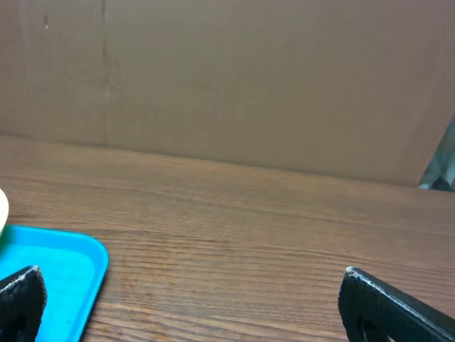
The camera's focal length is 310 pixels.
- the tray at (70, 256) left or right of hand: left
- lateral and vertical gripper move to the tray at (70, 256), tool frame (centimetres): 13.6 left, then 15.9 down
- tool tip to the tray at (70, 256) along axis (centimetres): 20.0
